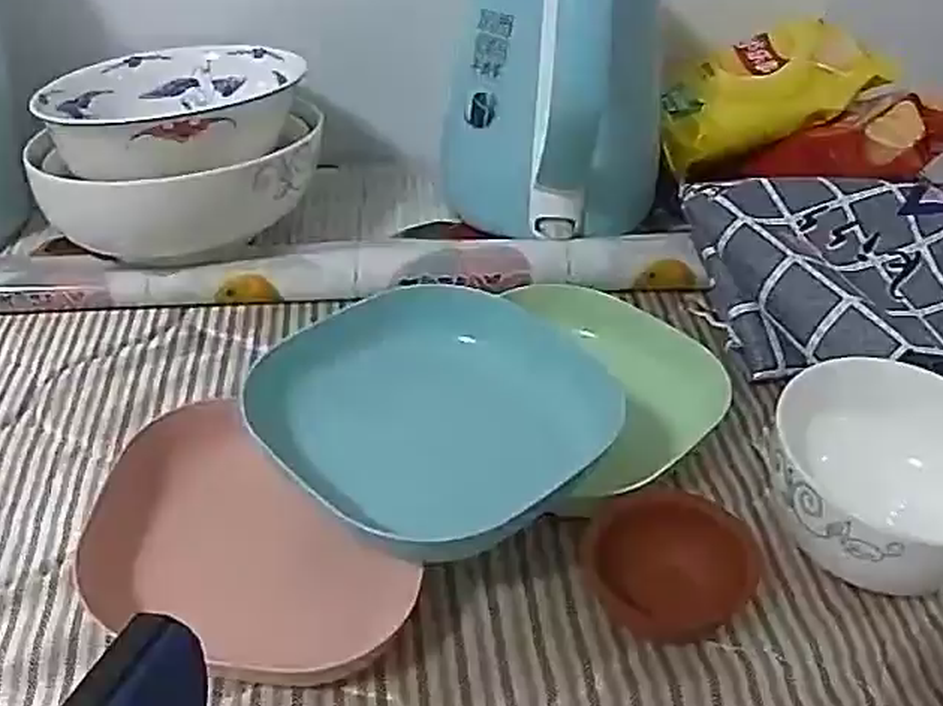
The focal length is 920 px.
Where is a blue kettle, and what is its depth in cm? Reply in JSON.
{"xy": [557, 69], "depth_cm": 46.5}
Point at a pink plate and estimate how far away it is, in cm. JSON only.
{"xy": [243, 557], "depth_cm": 35.9}
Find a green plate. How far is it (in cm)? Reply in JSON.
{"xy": [654, 398], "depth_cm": 47.2}
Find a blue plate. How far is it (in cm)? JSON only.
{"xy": [437, 421], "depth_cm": 39.4}
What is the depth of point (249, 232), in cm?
50.7
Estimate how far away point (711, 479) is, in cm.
43.8
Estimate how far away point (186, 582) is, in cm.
34.5
